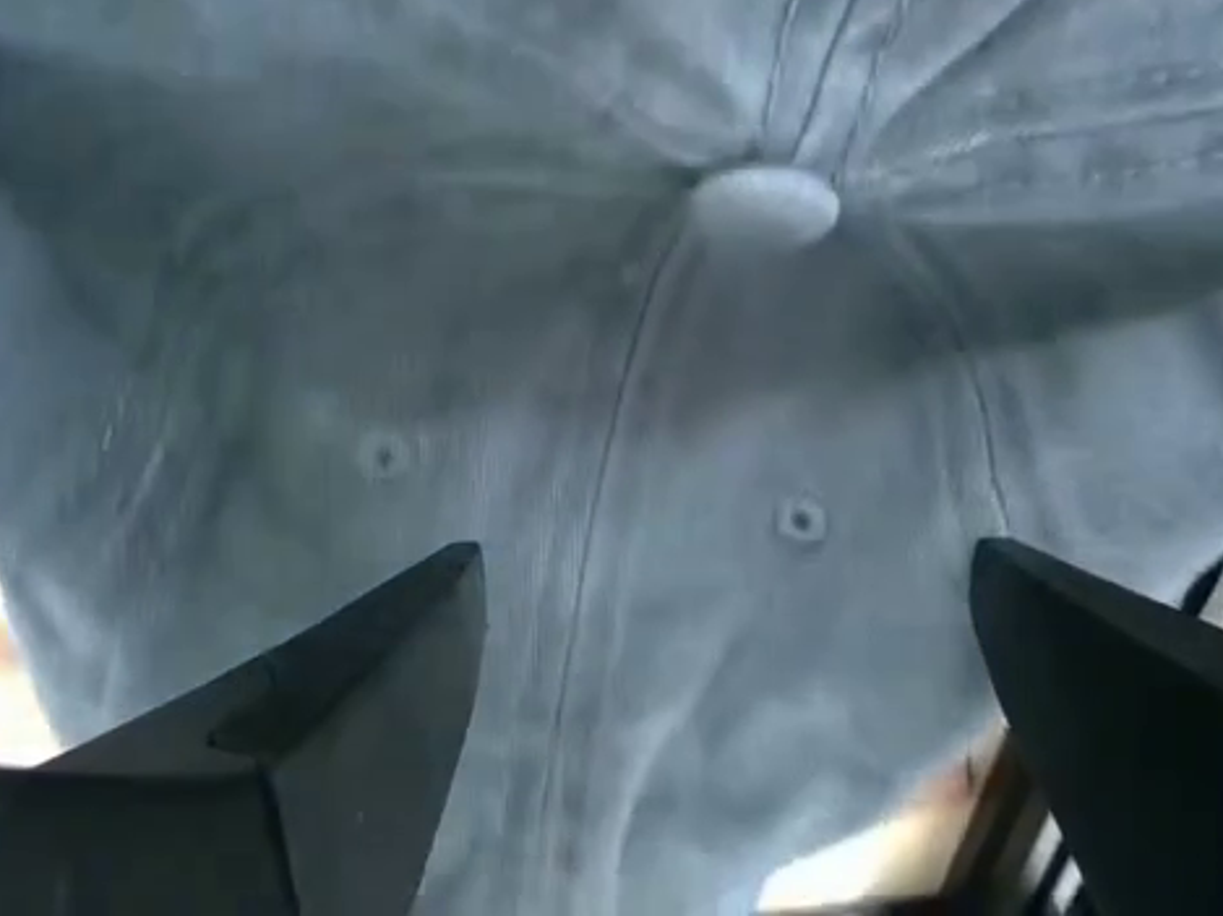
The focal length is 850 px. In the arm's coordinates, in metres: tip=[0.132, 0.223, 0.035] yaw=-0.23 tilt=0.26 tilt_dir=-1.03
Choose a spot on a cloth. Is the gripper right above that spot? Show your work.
Cloth: at (718, 288)
Going straight down, the gripper lands at: (706, 470)
Error right in the picture: about 0.001 m
Error up in the picture: about 0.029 m
Picture right, in the arm's axes = (cos(yaw), sin(yaw)) = (cos(-0.23), sin(-0.23)) = (0.974, -0.228)
Picture up, in the arm's axes = (-sin(yaw), cos(yaw)) = (0.228, 0.974)
Move = error right * picture right + error up * picture up = 0.001 * (0.974, -0.228) + 0.029 * (0.228, 0.974) = (0.008, 0.028) m
Goal = tip + move = (0.132, 0.223) + (0.008, 0.028) = (0.140, 0.251) m
Length of the move = sqrt(0.008^2 + 0.028^2) = 0.029 m
Lined up (within 0.02 m)? 0.029 >= 0.02, so no
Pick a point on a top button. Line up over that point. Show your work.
Top button: at (765, 207)
Going straight down, the gripper lands at: (706, 470)
Error right in the picture: about 0.007 m
Error up in the picture: about 0.042 m
Picture right, in the arm's axes = (cos(yaw), sin(yaw)) = (cos(-0.23), sin(-0.23)) = (0.974, -0.228)
Picture up, in the arm's axes = (-sin(yaw), cos(yaw)) = (0.228, 0.974)
Move = error right * picture right + error up * picture up = 0.007 * (0.974, -0.228) + 0.042 * (0.228, 0.974) = (0.016, 0.039) m
Goal = tip + move = (0.132, 0.223) + (0.016, 0.039) = (0.148, 0.262) m
Length of the move = sqrt(0.016^2 + 0.039^2) = 0.042 m
Lined up before moving (within 0.02 m)? 0.042 >= 0.02, so no
